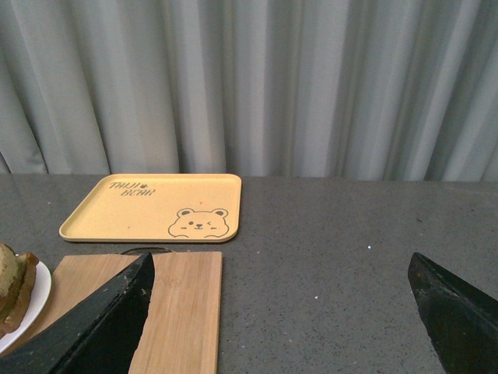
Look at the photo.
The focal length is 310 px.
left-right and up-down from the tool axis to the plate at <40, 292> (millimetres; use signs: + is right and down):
(-275, 239)
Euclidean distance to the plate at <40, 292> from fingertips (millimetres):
415
